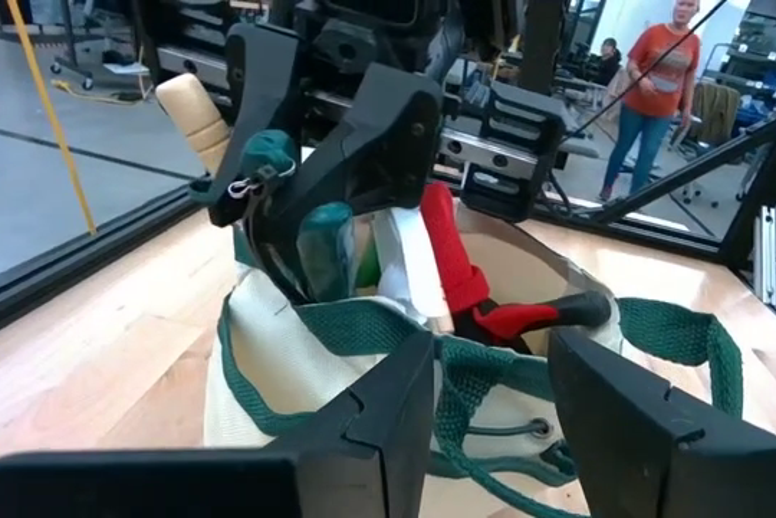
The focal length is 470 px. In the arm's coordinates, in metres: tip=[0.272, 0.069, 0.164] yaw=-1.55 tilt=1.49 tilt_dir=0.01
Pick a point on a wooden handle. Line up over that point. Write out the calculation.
Wooden handle: at (184, 98)
Spot straight below the gripper: below the picture
Offset right in the picture ≈ -0.116 m
Offset up in the picture ≈ 0.092 m
Picture right, in the arm's axes = (cos(yaw), sin(yaw)) = (cos(-1.55), sin(-1.55)) = (0.021, -1.000)
Picture up, in the arm's axes = (-sin(yaw), cos(yaw)) = (1.000, 0.021)
Move = offset right × picture right + offset up × picture up = -0.116 × (0.021, -1.000) + 0.092 × (1.000, 0.021) = (0.090, 0.118) m
Goal = tip + move = (0.272, 0.069) + (0.090, 0.118) = (0.362, 0.187) m
Distance to move = √(0.090² + 0.118²) = 0.148 m
Already lined up (within 0.02 m)? 0.148 ≥ 0.02, so no
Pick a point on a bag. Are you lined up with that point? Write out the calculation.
Bag: at (292, 353)
Spot straight below the gripper: below the picture
Offset right in the picture ≈ -0.059 m
Offset up in the picture ≈ 0.053 m
Picture right, in the arm's axes = (cos(yaw), sin(yaw)) = (cos(-1.55), sin(-1.55)) = (0.021, -1.000)
Picture up, in the arm's axes = (-sin(yaw), cos(yaw)) = (1.000, 0.021)
Move = offset right × picture right + offset up × picture up = -0.059 × (0.021, -1.000) + 0.053 × (1.000, 0.021) = (0.052, 0.060) m
Goal = tip + move = (0.272, 0.069) + (0.052, 0.060) = (0.324, 0.129) m
Distance to move = √(0.052² + 0.060²) = 0.079 m
Lined up (within 0.02 m)? 0.079 ≥ 0.02, so no
